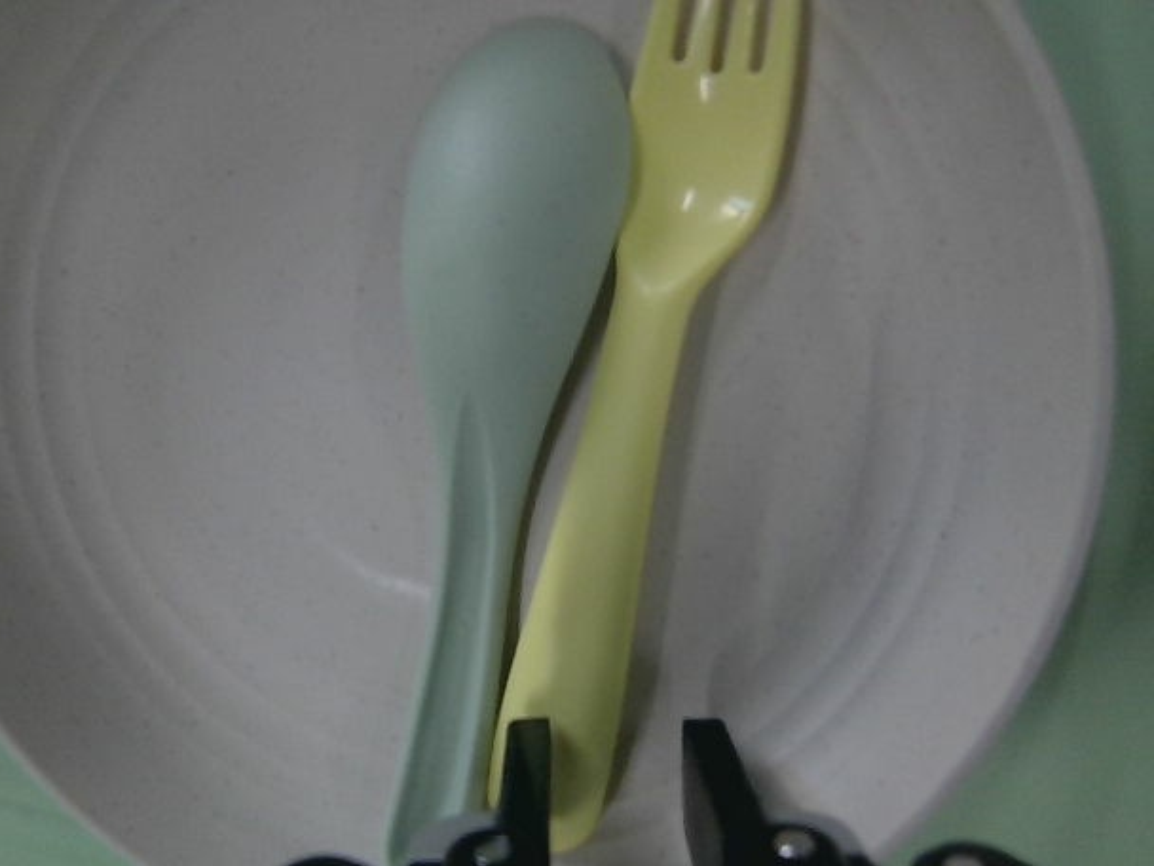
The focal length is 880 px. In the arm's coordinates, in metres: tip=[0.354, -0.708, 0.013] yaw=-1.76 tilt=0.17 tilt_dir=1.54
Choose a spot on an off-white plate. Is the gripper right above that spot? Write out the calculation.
Off-white plate: at (186, 540)
Spot straight below the gripper: (616, 773)
Gap right in the image ~ -0.082 m
Gap up in the image ~ 0.042 m
Image right, in the arm's axes = (cos(yaw), sin(yaw)) = (cos(-1.76), sin(-1.76)) = (-0.188, -0.982)
Image up, in the arm's axes = (-sin(yaw), cos(yaw)) = (0.982, -0.188)
Move = gap right * image right + gap up * image up = -0.082 * (-0.188, -0.982) + 0.042 * (0.982, -0.188) = (0.057, 0.073) m
New position = tip + move = (0.354, -0.708) + (0.057, 0.073) = (0.411, -0.635) m
Distance to move = sqrt(0.057**2 + 0.073**2) = 0.093 m
Lined up (within 0.02 m)? 0.093 >= 0.02, so no
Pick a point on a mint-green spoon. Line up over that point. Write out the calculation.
Mint-green spoon: at (519, 179)
Spot straight below the gripper: (616, 773)
Gap right in the image ~ -0.012 m
Gap up in the image ~ 0.103 m
Image right, in the arm's axes = (cos(yaw), sin(yaw)) = (cos(-1.76), sin(-1.76)) = (-0.188, -0.982)
Image up, in the arm's axes = (-sin(yaw), cos(yaw)) = (0.982, -0.188)
Move = gap right * image right + gap up * image up = -0.012 * (-0.188, -0.982) + 0.103 * (0.982, -0.188) = (0.103, -0.008) m
New position = tip + move = (0.354, -0.708) + (0.103, -0.008) = (0.457, -0.716) m
Distance to move = sqrt(0.103**2 + (-0.008)**2) = 0.103 m
Lined up to begin with (within 0.02 m)? 0.103 >= 0.02, so no
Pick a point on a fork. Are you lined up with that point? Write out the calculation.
Fork: at (712, 90)
Spot straight below the gripper: (616, 773)
Gap right in the image ~ 0.018 m
Gap up in the image ~ 0.115 m
Image right, in the arm's axes = (cos(yaw), sin(yaw)) = (cos(-1.76), sin(-1.76)) = (-0.188, -0.982)
Image up, in the arm's axes = (-sin(yaw), cos(yaw)) = (0.982, -0.188)
Move = gap right * image right + gap up * image up = 0.018 * (-0.188, -0.982) + 0.115 * (0.982, -0.188) = (0.110, -0.039) m
New position = tip + move = (0.354, -0.708) + (0.110, -0.039) = (0.464, -0.747) m
Distance to move = sqrt(0.110**2 + (-0.039)**2) = 0.117 m
Lined up (within 0.02 m)? 0.117 >= 0.02, so no
